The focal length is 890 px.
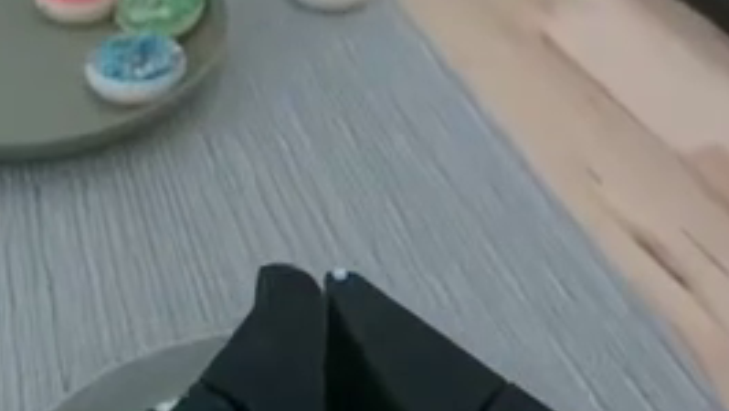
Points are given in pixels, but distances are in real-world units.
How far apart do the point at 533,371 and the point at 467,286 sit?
0.044m

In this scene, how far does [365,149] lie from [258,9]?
0.138m

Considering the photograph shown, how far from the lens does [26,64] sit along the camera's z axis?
0.447 meters

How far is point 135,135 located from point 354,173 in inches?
4.17

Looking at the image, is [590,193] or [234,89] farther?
[234,89]

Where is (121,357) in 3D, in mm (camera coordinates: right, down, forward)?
(-90, 56, 323)

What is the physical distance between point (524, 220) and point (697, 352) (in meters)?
0.084

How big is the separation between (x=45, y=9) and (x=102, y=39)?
0.042 meters

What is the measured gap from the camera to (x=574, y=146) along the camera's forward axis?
0.439 metres

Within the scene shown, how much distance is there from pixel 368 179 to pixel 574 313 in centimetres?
10.6

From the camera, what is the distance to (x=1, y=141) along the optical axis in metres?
0.377

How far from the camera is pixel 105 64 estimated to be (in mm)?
428

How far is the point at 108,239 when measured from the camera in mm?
365

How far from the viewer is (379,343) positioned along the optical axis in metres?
0.086

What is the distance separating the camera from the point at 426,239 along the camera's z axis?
38.3cm

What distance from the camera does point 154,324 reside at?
0.335 m

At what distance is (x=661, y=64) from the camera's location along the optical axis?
1.629ft

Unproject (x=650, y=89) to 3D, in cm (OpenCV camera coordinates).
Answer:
(14.4, -6.1, 47.8)

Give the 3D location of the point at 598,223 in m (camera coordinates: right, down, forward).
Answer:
(0.098, 0.007, 0.399)
